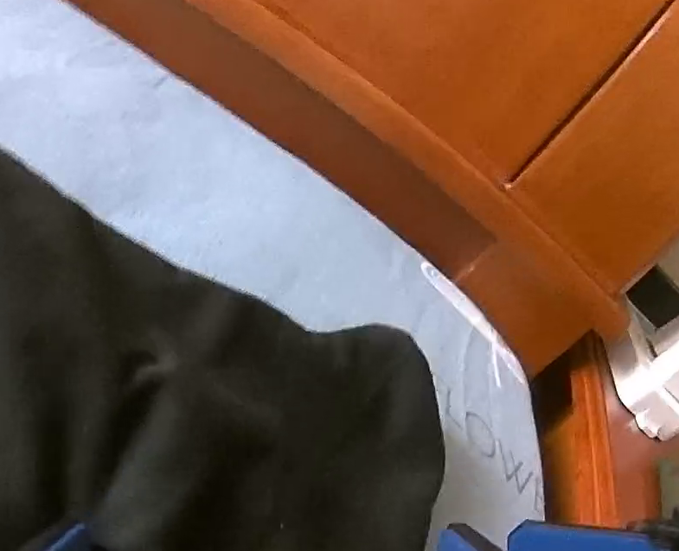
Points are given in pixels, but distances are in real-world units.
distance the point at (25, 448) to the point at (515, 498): 27 centimetres
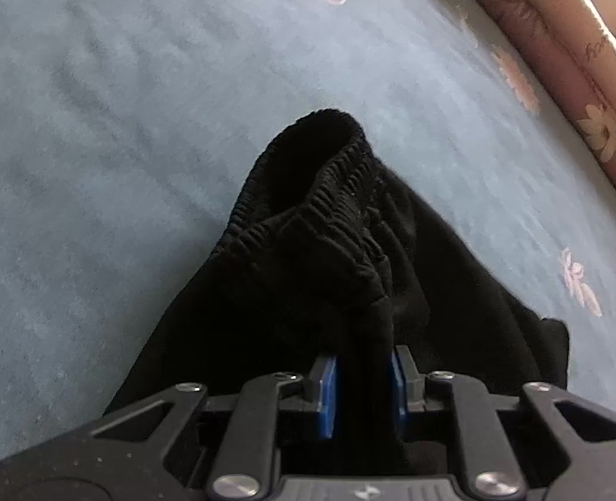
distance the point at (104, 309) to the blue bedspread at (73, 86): 12 centimetres
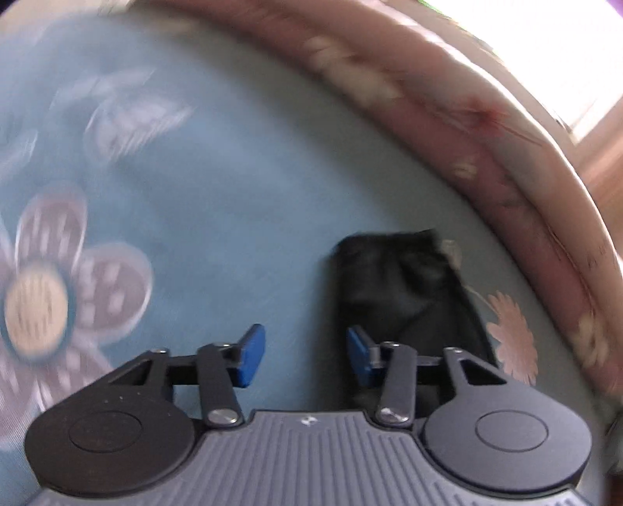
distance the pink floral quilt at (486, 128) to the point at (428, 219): 20 centimetres
